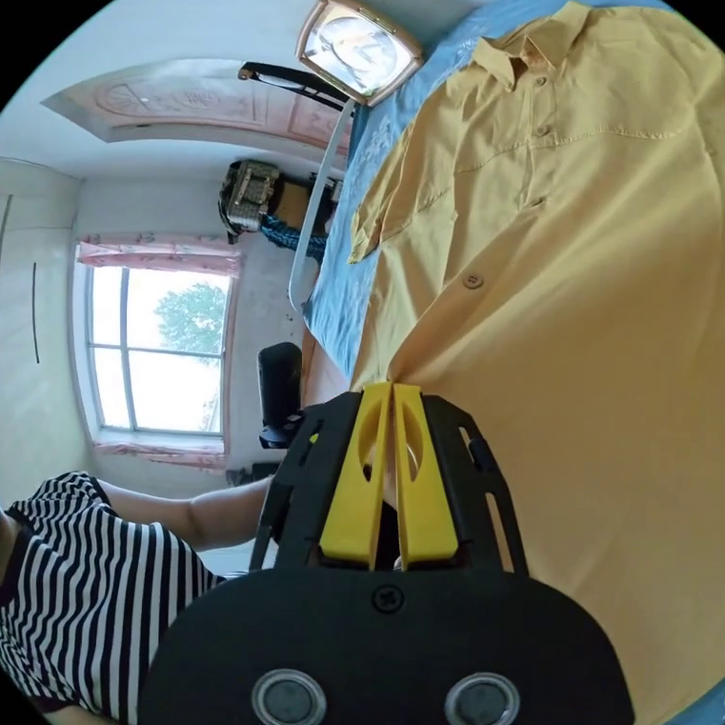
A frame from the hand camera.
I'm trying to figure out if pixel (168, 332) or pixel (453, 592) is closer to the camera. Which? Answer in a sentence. Pixel (453, 592) is closest.
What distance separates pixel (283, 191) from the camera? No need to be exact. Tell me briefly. Estimated at 1.7 m.
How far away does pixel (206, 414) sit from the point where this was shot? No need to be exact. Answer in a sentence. That's 2.8 m.
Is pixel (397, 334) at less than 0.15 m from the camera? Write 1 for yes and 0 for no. 0
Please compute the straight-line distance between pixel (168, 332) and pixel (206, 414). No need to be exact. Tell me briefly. About 1.0 m.
